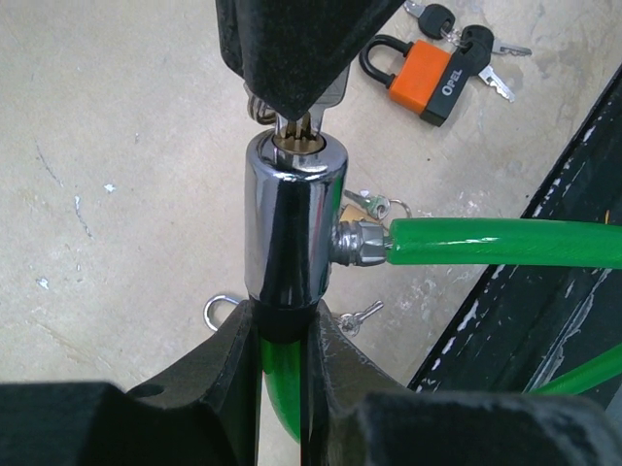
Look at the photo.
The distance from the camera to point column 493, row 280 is 281 mm.
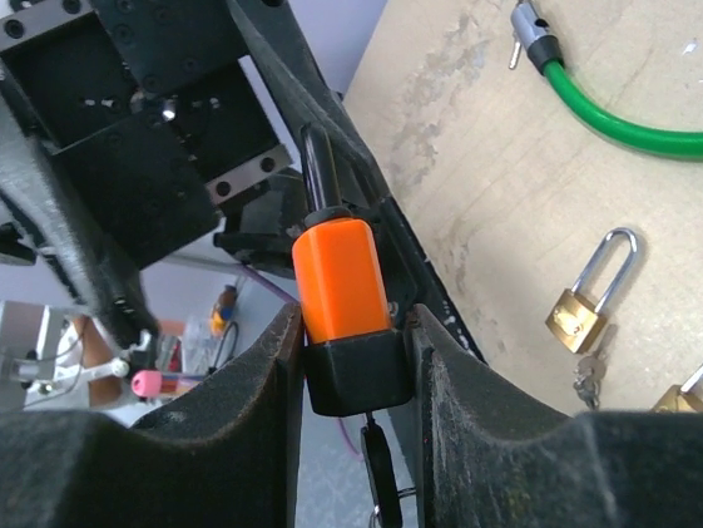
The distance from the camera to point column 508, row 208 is 389 mm.
